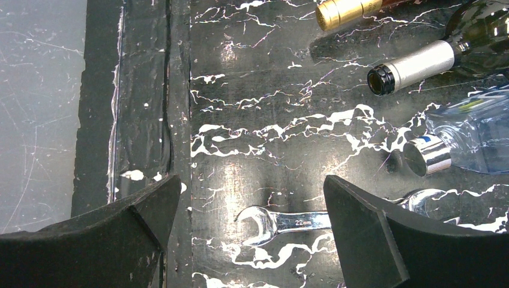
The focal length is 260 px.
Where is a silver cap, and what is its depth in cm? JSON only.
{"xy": [427, 152], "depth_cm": 21.7}
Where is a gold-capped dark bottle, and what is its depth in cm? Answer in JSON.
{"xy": [336, 12], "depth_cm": 26.9}
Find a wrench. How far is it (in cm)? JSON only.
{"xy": [276, 223], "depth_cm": 28.6}
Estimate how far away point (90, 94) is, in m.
0.35
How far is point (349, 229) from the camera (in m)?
0.11
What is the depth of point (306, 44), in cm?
31.7
